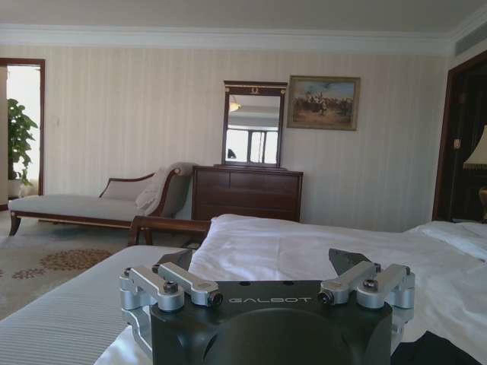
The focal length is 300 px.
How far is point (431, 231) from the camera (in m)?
1.54
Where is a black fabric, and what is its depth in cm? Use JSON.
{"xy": [431, 350], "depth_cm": 39.6}
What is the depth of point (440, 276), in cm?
84.9
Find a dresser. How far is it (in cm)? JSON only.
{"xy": [264, 193], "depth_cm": 311.2}
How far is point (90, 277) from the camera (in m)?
1.17
